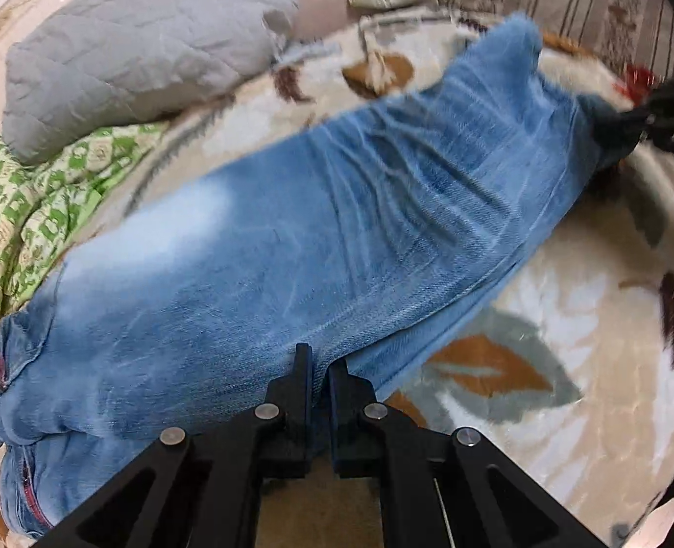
Checking: how far is the cream leaf-patterned blanket at pixel (537,331) from my camera right now? 11.9 cm.
What's the as-the-crow-flies distance from the cream leaf-patterned blanket at pixel (537,331) to the surface at (509,94)? 14.3 cm.
What's the length of the vector from the surface at (565,239) to the surface at (330,316)? 14.3 cm.
If I'm looking through this camera, how far away is the surface at (298,457)? 6.5 cm.
distance from camera to the surface at (129,295)? 13.8 cm.
